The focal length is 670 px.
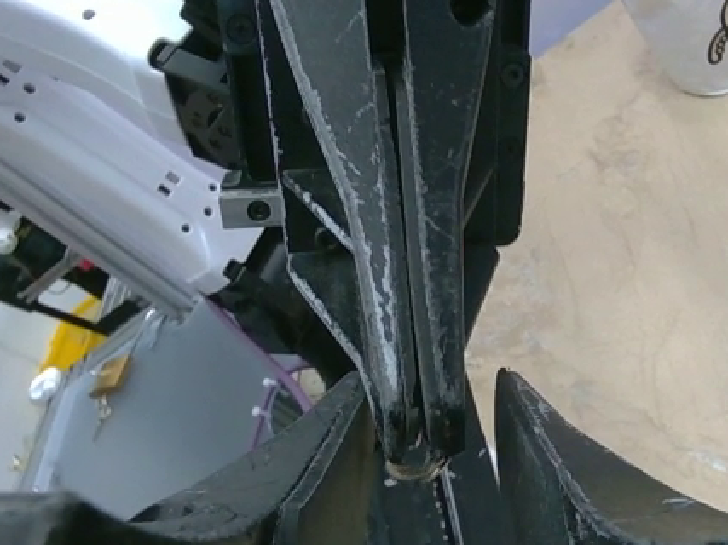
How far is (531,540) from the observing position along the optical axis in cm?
8.6

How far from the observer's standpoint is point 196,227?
44.8 centimetres

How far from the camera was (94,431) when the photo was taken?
82.3 centimetres

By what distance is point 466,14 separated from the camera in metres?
0.129

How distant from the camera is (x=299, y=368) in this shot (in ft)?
2.028

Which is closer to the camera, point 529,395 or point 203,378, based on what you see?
point 529,395

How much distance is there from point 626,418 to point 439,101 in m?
0.312

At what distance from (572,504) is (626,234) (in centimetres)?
42.3

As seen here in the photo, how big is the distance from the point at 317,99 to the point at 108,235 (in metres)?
0.654

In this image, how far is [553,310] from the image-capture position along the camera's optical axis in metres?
0.464

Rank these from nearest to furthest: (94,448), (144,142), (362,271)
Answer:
(362,271)
(144,142)
(94,448)

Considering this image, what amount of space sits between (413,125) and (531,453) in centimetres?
6.0

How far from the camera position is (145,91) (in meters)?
0.299

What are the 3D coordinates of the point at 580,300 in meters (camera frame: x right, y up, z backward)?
(0.150, -0.019, -0.452)

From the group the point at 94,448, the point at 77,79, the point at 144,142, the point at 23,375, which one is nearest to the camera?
the point at 77,79

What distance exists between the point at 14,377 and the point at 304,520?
318.8 cm

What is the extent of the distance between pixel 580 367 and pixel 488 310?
106 mm

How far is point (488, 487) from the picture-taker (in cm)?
41.1

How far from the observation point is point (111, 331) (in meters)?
1.186

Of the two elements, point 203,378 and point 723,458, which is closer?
point 723,458

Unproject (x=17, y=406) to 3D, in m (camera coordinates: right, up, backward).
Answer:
(-1.394, -0.546, -2.841)

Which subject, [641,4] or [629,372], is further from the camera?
[641,4]

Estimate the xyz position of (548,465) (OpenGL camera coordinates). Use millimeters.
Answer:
(25, -26, -87)
